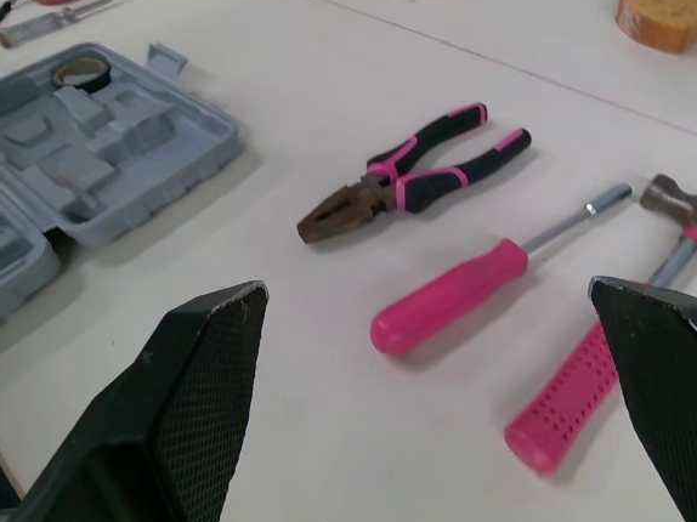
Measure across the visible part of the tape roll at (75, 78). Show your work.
Real span ≈ 4.3 cm
Edges: (54, 84), (111, 68)
Span in the image = √((111 − 54)² + (84 − 68)²) = 59 px
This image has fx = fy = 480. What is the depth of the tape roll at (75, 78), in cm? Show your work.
Depth = focal length × real span ÷ span in the image = 480 × 4.3 ÷ 59 = 35.0 cm
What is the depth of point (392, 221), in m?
0.272
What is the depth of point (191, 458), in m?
0.064
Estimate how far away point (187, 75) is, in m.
0.380
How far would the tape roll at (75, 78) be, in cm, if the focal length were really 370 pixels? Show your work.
Depth = focal length × real span ÷ span in the image = 370 × 4.3 ÷ 59 = 27.0 cm
